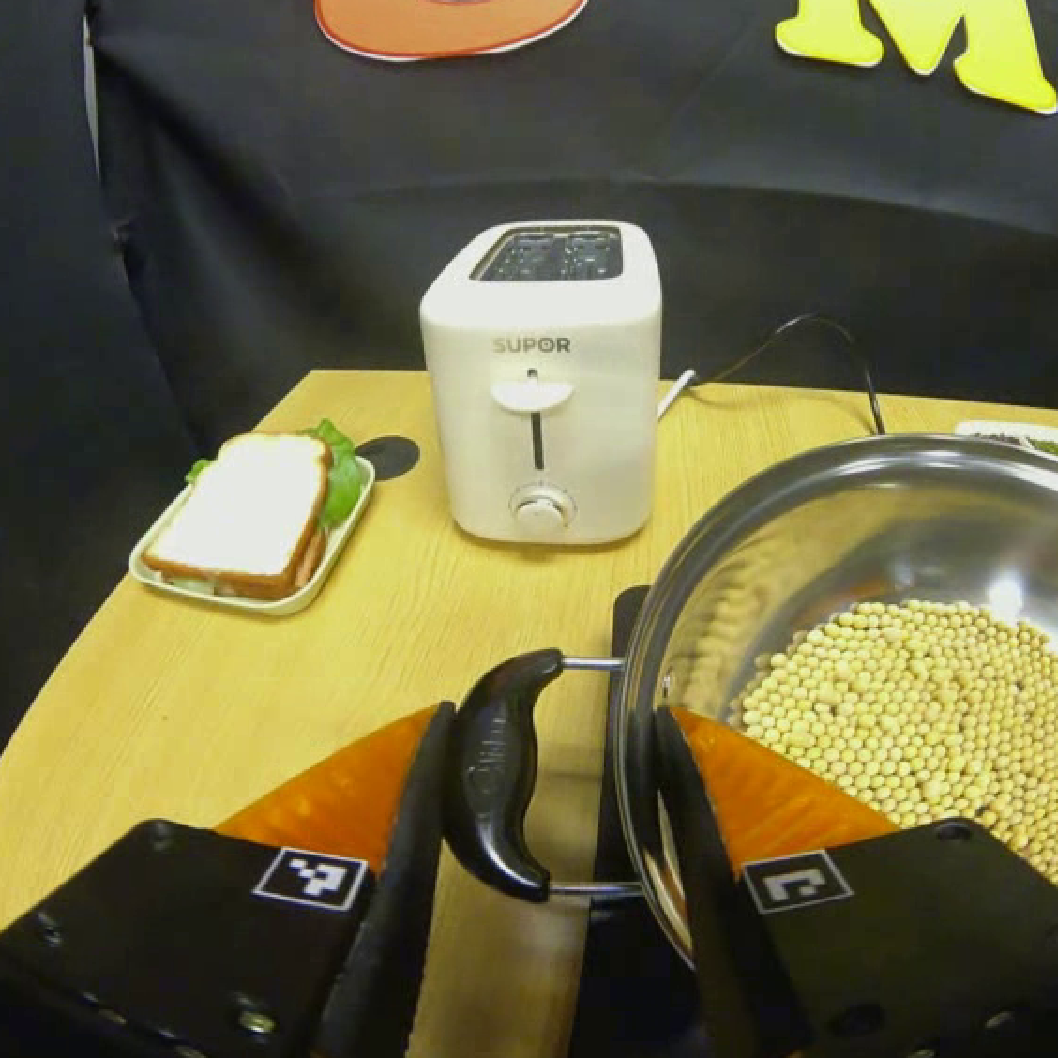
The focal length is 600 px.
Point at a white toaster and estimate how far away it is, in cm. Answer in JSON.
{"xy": [543, 308], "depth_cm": 26.1}
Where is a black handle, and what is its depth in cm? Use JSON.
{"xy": [492, 740], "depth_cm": 12.1}
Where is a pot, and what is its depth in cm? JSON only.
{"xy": [901, 514], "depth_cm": 21.5}
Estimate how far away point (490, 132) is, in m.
0.469
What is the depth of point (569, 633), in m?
0.289
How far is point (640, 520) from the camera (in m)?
0.343
